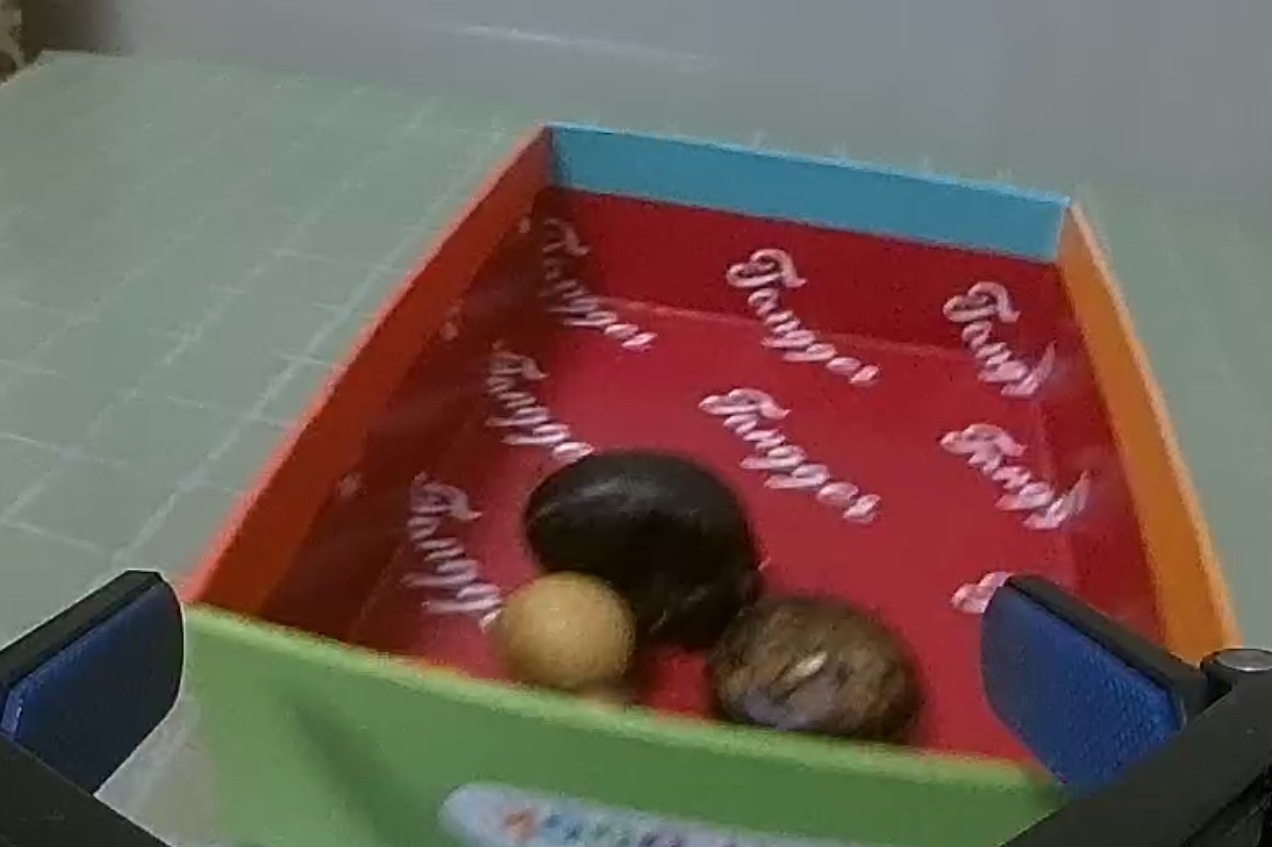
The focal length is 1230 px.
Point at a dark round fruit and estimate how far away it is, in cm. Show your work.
Position in the image: (646, 521)
Opposite edges: (557, 470), (746, 603)
Span in pixels = √((746 − 557)² + (603 − 470)²) = 231 px
Real span ≈ 4.6 cm
Depth = focal length × real span / span in pixels = 1230 × 4.6 / 231 = 24.5 cm
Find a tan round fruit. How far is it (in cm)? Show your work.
Position in the image: (564, 633)
Opposite edges: (490, 632), (635, 632)
Span in pixels = 635 − 490 = 145 px
Real span ≈ 2.7 cm
Depth = focal length × real span / span in pixels = 1230 × 2.7 / 145 = 22.9 cm
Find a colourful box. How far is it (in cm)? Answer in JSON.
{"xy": [910, 367], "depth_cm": 36.3}
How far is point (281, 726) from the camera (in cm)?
17.2
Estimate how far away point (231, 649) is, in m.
0.166
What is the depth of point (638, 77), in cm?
61.1
